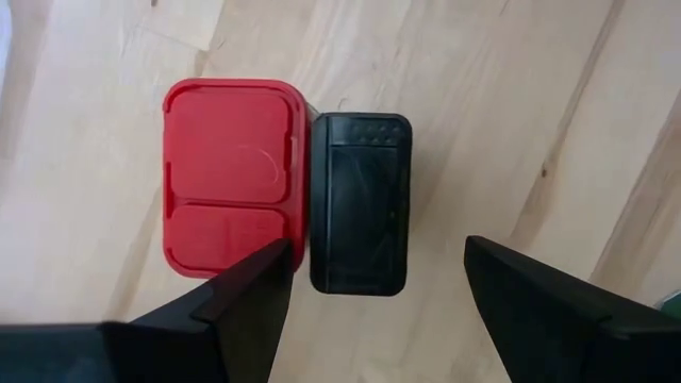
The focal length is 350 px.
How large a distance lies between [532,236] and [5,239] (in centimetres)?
30.5

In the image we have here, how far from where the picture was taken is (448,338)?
19.1 cm

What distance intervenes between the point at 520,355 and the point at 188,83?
116 mm

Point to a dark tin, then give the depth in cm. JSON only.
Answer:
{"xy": [361, 202], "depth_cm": 10.3}

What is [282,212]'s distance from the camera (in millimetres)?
106

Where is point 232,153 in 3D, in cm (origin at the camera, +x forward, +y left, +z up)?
(10.5, 3.4, 1.2)

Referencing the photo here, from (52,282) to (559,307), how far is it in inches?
10.29

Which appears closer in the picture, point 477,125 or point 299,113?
point 299,113

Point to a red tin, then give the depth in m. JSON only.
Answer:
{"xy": [232, 176], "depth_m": 0.105}

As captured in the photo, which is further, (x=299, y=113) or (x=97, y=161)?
(x=97, y=161)

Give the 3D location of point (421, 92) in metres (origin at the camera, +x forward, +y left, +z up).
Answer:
(0.178, -0.041, 0.053)

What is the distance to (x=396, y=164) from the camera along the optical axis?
10.1 centimetres

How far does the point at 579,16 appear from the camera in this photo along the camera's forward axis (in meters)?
0.169

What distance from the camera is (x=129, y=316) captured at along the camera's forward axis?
0.672 feet

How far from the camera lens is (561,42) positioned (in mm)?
171

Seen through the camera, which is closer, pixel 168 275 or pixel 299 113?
pixel 299 113

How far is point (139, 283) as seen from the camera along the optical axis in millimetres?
202

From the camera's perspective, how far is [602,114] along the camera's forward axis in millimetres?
173
